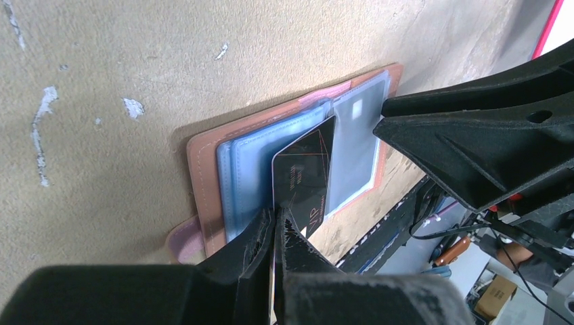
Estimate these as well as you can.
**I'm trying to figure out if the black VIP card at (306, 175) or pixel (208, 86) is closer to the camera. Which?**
Pixel (208, 86)

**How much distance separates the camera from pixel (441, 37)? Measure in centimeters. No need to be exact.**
23 cm

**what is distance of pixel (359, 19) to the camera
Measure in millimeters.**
150 mm

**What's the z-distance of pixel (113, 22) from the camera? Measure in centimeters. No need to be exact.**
8 cm

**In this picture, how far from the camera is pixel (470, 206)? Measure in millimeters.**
177 mm

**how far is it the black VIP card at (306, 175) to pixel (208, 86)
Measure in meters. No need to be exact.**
0.08 m

